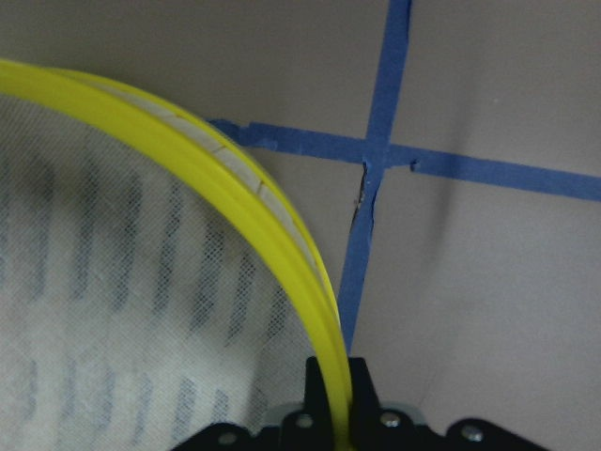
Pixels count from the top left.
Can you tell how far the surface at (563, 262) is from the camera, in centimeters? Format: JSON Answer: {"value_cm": 18.4}
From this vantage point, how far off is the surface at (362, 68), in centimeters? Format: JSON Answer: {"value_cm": 16.3}
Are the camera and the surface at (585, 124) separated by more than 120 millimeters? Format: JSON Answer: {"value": true}
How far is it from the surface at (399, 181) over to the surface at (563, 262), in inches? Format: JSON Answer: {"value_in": 3.2}
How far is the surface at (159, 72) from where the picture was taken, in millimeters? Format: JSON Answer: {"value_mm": 162}
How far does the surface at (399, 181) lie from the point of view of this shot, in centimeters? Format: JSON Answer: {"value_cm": 17.4}
